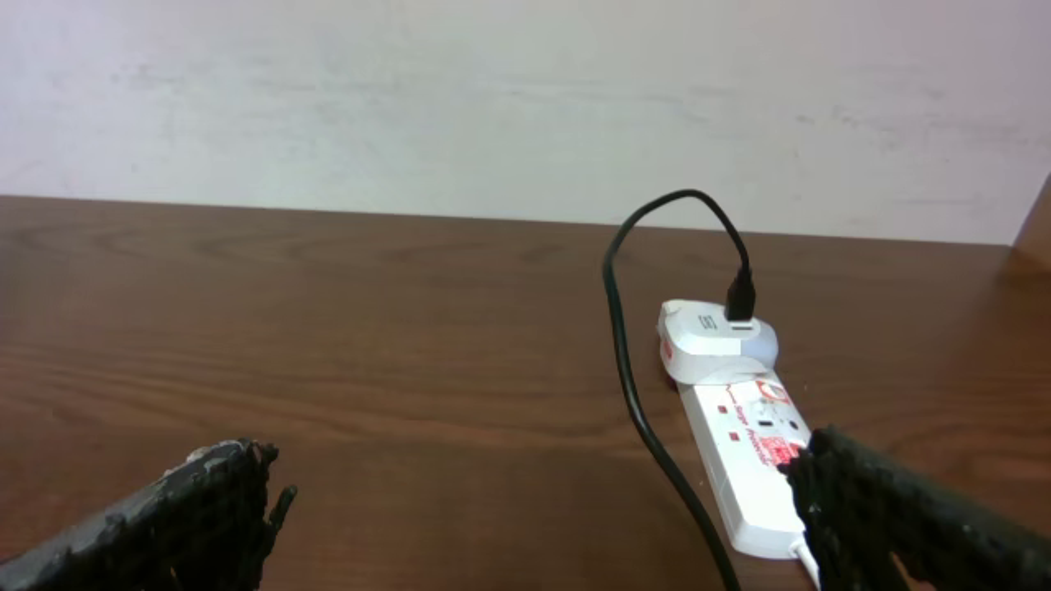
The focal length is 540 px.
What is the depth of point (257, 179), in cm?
60.8
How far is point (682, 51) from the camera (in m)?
0.530
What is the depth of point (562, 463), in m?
0.314
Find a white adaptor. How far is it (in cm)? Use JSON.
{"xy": [716, 352], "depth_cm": 33.1}
